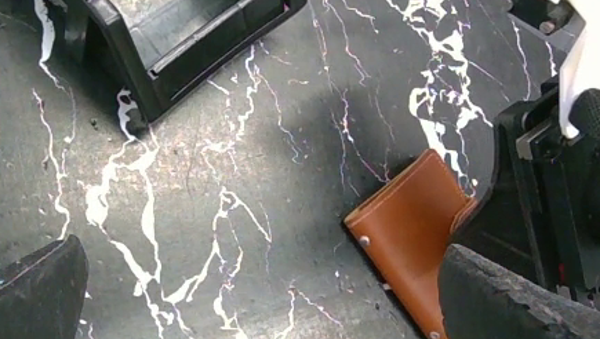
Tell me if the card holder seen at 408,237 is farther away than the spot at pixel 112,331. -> Yep.
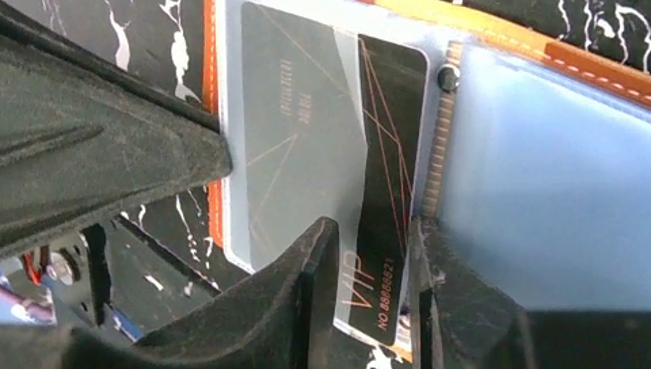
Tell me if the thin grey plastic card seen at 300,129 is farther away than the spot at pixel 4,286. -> Nope.
